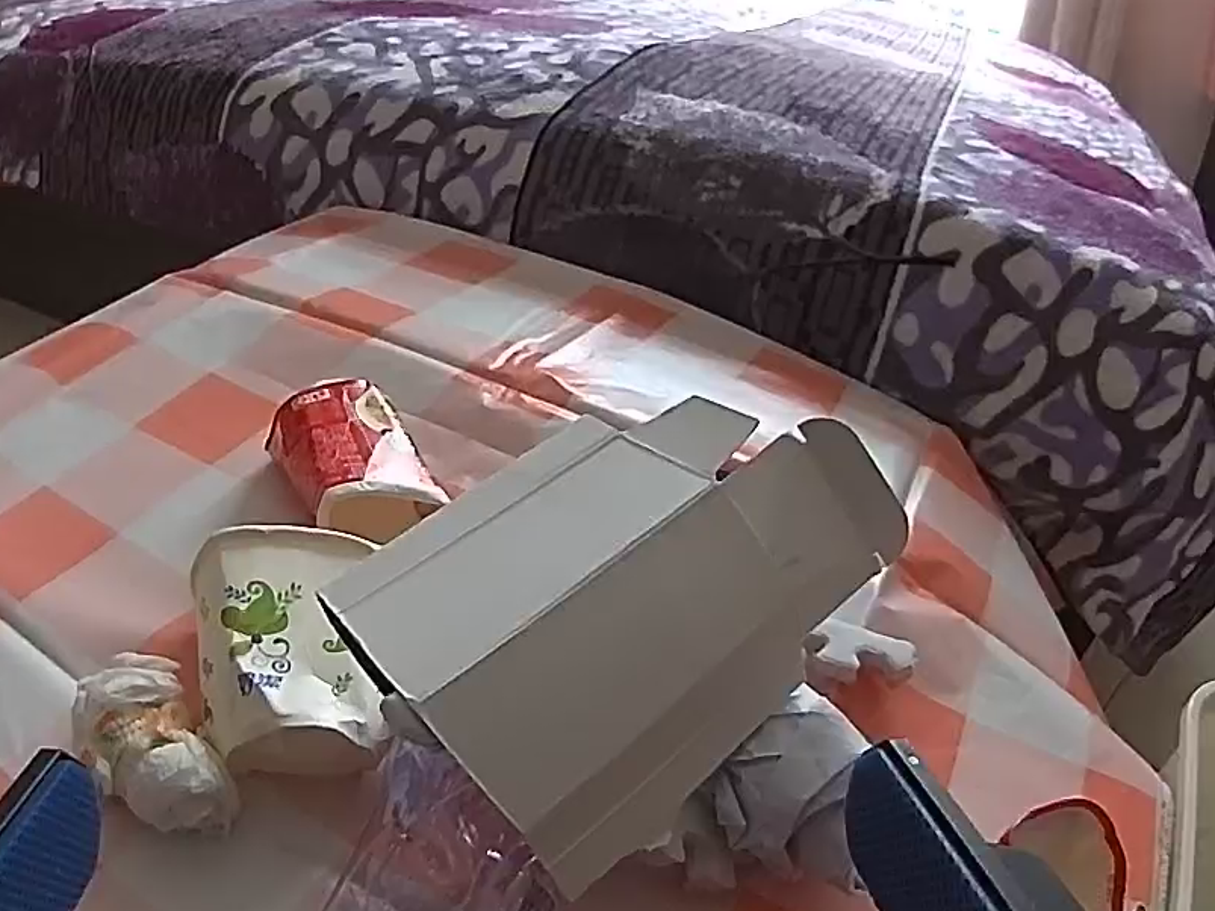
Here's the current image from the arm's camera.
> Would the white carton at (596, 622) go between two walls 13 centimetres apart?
Yes
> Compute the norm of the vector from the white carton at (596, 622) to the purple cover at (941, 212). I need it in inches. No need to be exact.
Roughly 17 inches
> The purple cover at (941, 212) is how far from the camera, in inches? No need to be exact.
Roughly 20 inches
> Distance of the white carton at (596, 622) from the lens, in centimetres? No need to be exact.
Roughly 23 centimetres
